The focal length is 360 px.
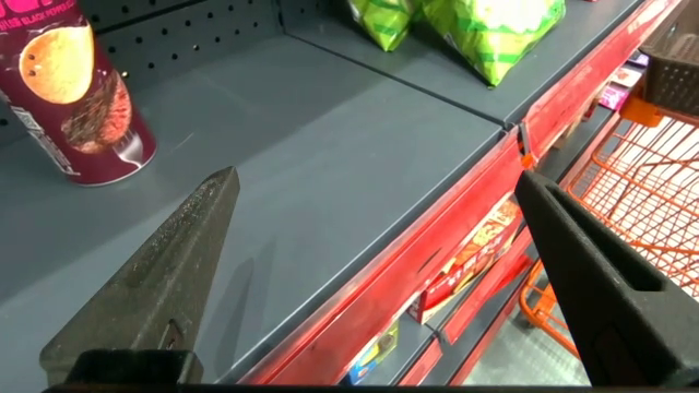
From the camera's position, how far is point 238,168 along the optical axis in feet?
0.808

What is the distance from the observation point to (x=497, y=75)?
0.304 m

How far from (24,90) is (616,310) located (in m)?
0.274

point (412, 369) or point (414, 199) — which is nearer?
point (414, 199)

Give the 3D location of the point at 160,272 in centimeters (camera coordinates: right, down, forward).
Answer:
(-4.2, 1.5, 8.0)

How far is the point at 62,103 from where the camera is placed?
203mm

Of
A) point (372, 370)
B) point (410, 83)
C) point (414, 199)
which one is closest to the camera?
point (414, 199)

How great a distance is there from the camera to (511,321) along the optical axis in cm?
103.1

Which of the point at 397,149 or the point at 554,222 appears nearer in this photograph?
the point at 554,222

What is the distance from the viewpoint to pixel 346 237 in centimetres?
20.6

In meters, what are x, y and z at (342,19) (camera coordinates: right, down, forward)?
(-0.006, -0.209, 0.404)

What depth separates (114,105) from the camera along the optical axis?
0.225 metres

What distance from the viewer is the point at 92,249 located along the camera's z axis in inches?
8.12

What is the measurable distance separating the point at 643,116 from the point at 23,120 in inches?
30.11

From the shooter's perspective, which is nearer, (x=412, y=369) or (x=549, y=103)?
(x=549, y=103)

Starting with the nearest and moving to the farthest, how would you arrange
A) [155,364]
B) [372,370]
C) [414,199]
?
[155,364] < [414,199] < [372,370]

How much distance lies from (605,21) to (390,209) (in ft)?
1.230

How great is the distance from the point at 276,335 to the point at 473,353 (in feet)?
2.732

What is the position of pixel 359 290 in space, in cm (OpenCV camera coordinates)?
(0.6, 4.6, 19.0)

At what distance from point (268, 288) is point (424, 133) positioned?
162mm

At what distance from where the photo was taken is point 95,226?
0.217 meters

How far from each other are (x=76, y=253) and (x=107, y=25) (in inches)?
7.45

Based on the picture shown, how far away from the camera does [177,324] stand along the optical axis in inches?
3.17
